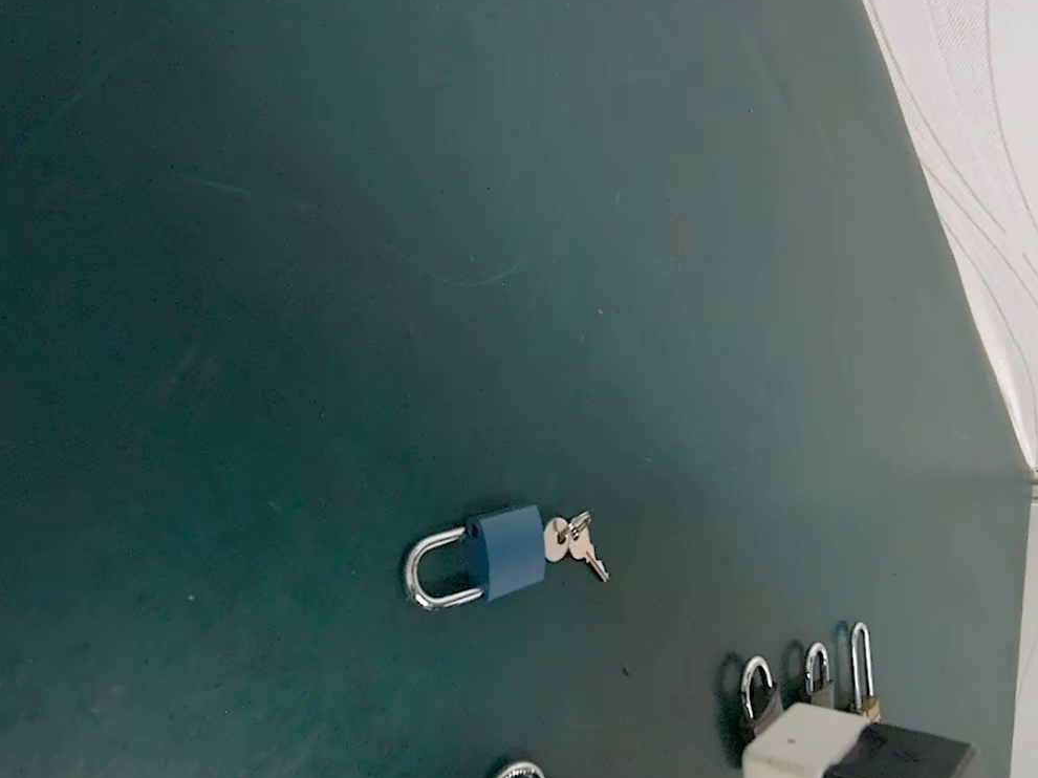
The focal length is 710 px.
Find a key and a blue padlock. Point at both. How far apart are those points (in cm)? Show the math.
Key: at (578, 526), depth: about 25.6 cm
Blue padlock: at (501, 540), depth: about 21.9 cm
Difference across the image: about 2.3 cm
Depth difference = 25.6 - 21.9 = 3.7 cm
Distance = sqrt(difference across the image^2 + depth difference^2) = sqrt(2.3^2 + 3.7^2) = 4.4 cm
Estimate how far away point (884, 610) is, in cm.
48.8
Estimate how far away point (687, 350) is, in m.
0.316
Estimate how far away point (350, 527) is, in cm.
19.3
